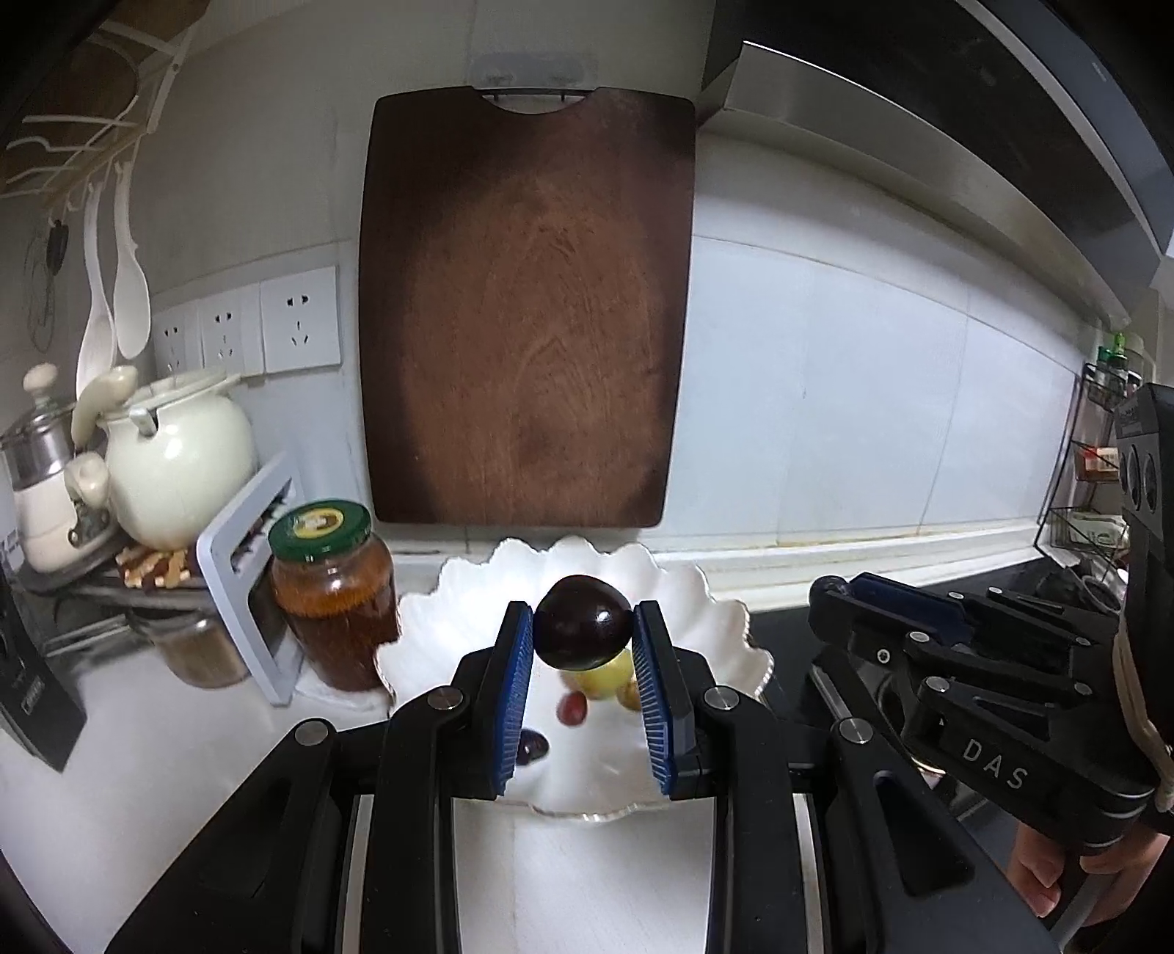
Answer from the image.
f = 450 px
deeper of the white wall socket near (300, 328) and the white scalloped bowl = the white wall socket
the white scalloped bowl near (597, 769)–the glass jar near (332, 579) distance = 22.8 cm
